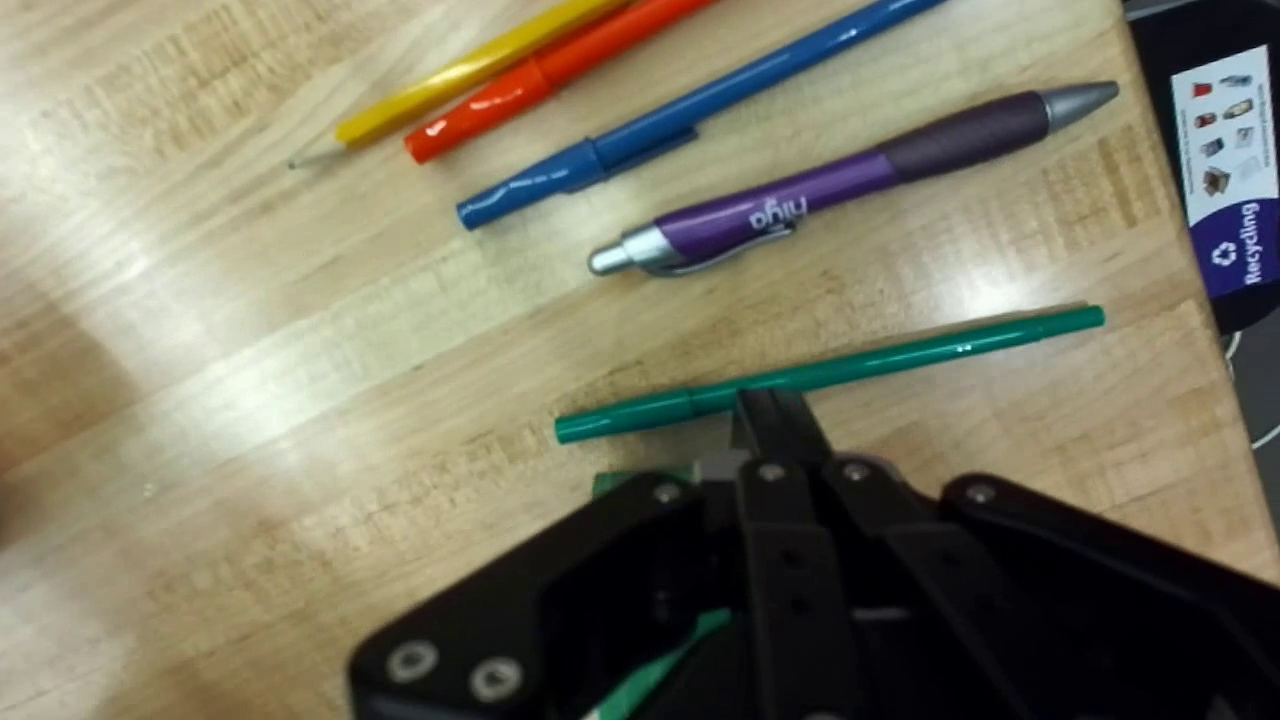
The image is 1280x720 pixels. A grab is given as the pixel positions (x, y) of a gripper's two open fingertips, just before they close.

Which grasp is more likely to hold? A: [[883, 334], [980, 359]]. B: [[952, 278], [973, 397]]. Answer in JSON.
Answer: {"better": "B", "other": "slips"}

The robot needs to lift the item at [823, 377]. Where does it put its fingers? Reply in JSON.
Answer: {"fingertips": [[925, 297], [938, 394]]}

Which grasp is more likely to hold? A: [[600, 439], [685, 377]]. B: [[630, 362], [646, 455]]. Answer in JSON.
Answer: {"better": "B", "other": "slips"}

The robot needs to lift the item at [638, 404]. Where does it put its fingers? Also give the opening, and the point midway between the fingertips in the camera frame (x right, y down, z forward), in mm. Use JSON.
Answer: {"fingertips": [[629, 358], [654, 457]], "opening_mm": 31, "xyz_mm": [0, 14, 214]}

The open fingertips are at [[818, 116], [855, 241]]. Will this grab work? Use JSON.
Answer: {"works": true}

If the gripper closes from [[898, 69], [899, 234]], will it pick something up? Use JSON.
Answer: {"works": true}

